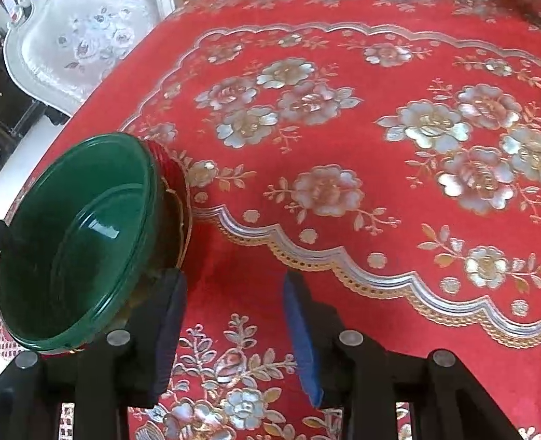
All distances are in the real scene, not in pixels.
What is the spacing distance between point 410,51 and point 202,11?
15.23 inches

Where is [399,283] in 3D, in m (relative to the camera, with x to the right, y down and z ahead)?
(0.080, 0.039, 0.184)

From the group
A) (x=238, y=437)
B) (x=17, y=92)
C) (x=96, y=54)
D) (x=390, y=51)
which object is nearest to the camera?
(x=238, y=437)

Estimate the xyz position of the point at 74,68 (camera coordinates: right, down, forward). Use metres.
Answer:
(-0.508, -0.396, 0.657)

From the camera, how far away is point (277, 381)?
178 mm

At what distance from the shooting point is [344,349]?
0.078 meters

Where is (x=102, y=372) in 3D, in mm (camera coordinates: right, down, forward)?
(-38, 37, 62)

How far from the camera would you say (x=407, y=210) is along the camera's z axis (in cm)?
20.2

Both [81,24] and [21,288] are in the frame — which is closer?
[21,288]

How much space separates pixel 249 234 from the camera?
23.3 cm

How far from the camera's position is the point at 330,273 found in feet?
0.660

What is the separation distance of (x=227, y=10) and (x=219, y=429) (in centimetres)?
54.3

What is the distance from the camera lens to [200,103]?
327 mm

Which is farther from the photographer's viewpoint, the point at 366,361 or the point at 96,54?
the point at 96,54

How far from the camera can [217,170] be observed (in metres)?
0.272

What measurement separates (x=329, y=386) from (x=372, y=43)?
1.078 feet

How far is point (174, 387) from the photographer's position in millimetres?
192

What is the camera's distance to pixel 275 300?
0.669 feet

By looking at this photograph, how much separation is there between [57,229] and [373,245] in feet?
0.879

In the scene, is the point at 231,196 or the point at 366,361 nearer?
the point at 366,361

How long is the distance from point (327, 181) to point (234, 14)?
0.354 meters

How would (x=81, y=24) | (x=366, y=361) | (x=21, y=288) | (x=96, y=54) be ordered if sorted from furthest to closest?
(x=96, y=54)
(x=81, y=24)
(x=21, y=288)
(x=366, y=361)

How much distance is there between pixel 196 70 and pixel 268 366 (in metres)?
0.348
